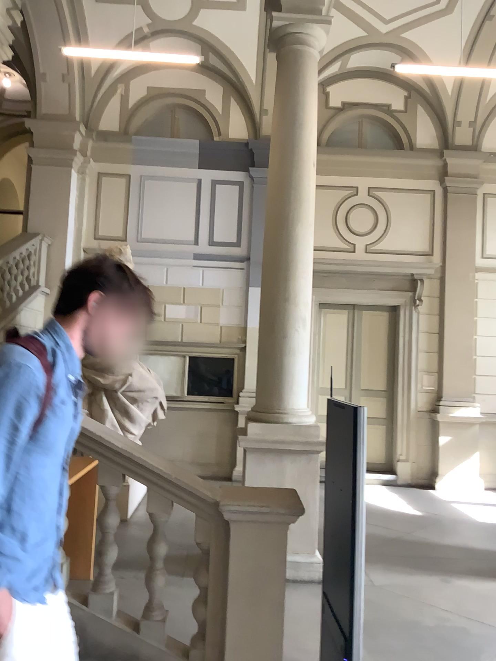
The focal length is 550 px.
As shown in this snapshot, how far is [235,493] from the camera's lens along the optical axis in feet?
9.72

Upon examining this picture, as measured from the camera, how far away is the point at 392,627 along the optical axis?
4246 mm

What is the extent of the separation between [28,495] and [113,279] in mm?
581

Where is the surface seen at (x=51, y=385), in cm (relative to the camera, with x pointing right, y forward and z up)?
(-48, 136, -15)

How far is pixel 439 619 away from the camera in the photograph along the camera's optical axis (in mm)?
4336

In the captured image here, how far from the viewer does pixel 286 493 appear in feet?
9.74

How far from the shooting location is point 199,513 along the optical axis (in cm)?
293

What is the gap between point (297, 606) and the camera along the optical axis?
4.31m

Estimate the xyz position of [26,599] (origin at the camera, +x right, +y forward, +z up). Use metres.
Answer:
(-0.56, 1.41, -0.70)

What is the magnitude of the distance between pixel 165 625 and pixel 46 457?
336cm

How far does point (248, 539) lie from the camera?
2836 mm

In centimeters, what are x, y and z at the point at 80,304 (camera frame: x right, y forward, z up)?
(-43, 143, 5)

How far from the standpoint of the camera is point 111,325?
1482mm

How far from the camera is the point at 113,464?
2.91 meters
